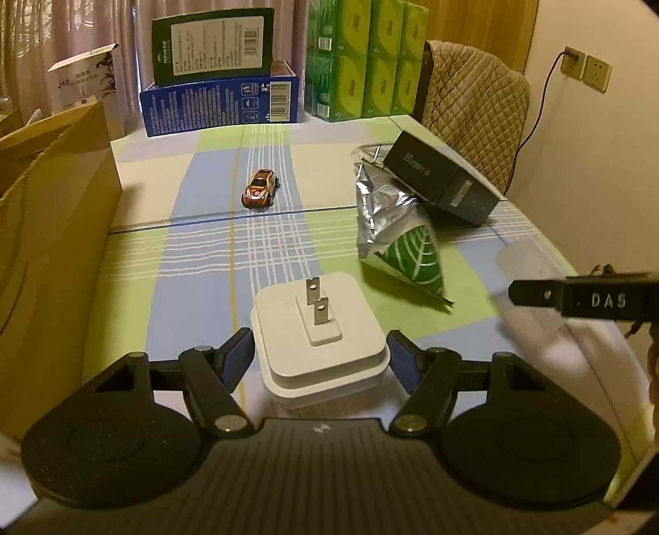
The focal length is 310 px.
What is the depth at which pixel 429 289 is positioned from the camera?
0.778ft

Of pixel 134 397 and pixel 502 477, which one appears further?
pixel 134 397

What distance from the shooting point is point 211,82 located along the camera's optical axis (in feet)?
1.40

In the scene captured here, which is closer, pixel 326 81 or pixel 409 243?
pixel 409 243

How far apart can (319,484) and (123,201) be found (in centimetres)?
38.7

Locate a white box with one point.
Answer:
[82, 78]

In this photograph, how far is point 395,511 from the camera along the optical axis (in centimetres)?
3.6

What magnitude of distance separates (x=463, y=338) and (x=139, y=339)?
25.1 centimetres

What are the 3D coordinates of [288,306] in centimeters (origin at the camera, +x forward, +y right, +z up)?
(14.2, -1.5, -2.1)

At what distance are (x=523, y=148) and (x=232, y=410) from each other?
106.3 centimetres

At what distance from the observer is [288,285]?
0.15 m

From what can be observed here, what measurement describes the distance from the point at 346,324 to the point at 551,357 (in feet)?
0.68

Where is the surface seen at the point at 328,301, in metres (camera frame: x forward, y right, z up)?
(0.147, 0.003, -0.020)

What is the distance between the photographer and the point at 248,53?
40.9cm

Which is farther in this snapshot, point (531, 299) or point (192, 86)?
point (192, 86)

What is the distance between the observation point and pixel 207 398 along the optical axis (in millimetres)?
69

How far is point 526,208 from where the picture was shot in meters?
0.83

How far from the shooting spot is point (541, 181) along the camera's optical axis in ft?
2.46
